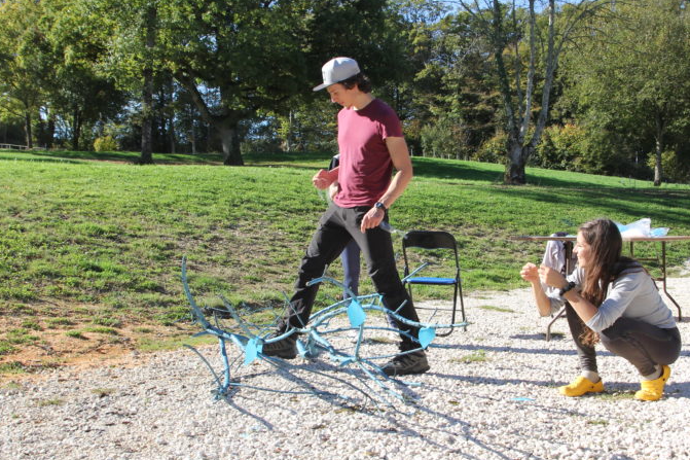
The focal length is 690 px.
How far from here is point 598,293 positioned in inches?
170

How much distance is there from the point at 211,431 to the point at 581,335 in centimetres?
244

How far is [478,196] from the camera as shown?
16.9m

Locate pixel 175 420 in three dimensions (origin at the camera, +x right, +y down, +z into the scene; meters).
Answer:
(-0.98, 1.11, 4.23)

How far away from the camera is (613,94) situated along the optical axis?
94.0 ft

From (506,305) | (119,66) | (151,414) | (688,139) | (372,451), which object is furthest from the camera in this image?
(688,139)

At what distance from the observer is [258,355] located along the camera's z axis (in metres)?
4.57

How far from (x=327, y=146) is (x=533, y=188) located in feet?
91.7

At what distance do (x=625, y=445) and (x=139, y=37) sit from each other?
76.6 feet

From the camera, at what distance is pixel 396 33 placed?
3214 centimetres

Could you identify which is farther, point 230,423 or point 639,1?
point 639,1

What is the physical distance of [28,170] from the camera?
14.4 meters

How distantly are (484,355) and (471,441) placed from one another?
1998 mm

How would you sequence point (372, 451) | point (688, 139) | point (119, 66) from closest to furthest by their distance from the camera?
point (372, 451), point (119, 66), point (688, 139)

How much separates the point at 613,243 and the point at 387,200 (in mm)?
1467

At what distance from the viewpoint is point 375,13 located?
103ft

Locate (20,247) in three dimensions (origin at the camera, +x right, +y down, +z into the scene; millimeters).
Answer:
(-3980, 200, 8926)

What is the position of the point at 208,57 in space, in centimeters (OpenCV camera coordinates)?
(-543, -692, 2786)

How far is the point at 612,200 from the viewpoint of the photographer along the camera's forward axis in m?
18.2

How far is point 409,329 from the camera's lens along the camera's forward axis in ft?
16.8

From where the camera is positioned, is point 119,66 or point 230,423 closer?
point 230,423

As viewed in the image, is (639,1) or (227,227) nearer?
(227,227)

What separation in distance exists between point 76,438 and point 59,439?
0.09m
